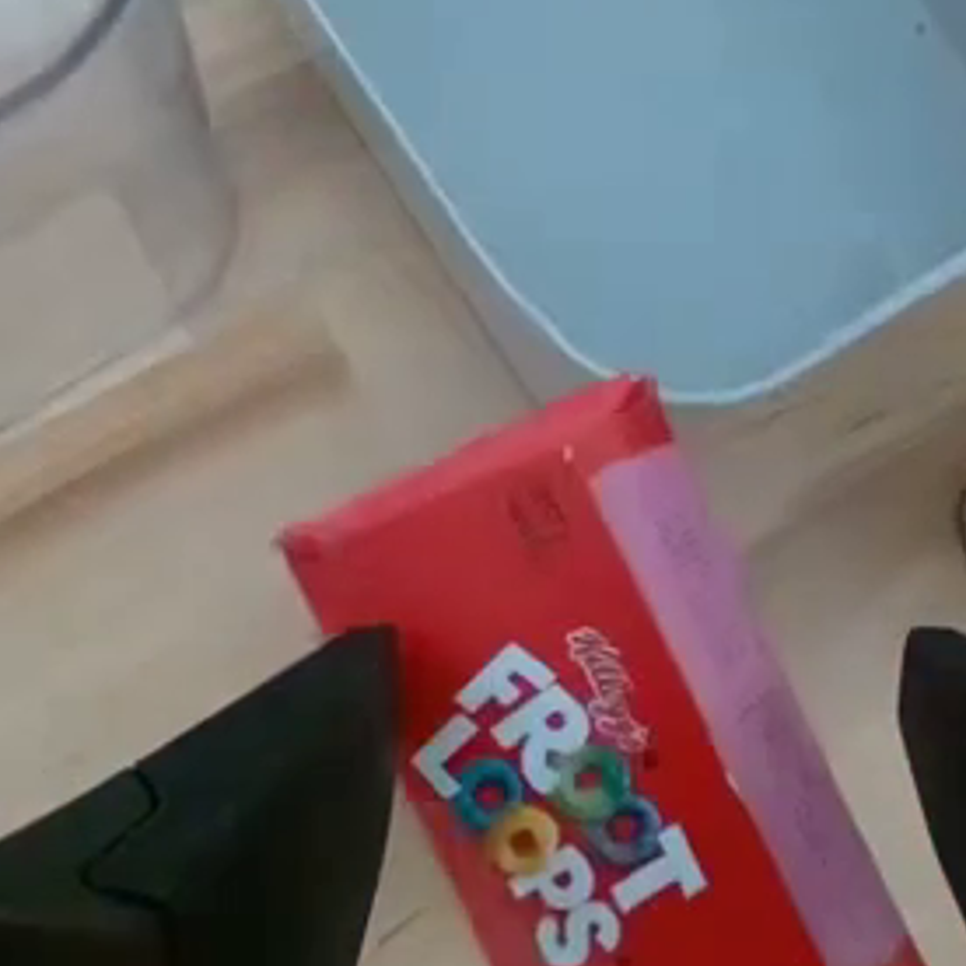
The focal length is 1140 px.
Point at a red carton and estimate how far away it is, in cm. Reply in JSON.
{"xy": [621, 782], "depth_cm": 10.4}
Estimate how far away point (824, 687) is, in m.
0.235
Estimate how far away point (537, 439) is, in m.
0.106
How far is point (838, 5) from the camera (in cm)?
25.2
